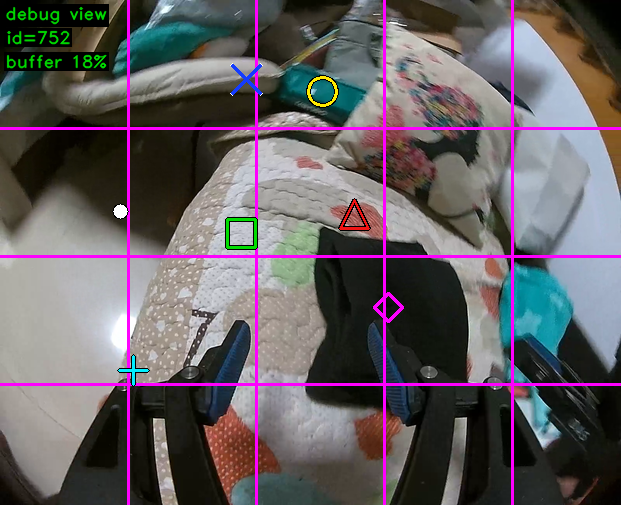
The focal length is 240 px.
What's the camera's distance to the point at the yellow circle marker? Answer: About 15.0 in
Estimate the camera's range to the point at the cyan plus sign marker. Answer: About 6.6 in
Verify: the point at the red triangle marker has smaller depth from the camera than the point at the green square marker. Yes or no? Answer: No
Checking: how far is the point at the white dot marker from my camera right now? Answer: About 21.9 in
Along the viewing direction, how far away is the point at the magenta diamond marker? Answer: About 7.9 in
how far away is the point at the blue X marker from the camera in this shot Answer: About 11.9 in
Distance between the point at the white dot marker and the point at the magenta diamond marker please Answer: About 30.4 in
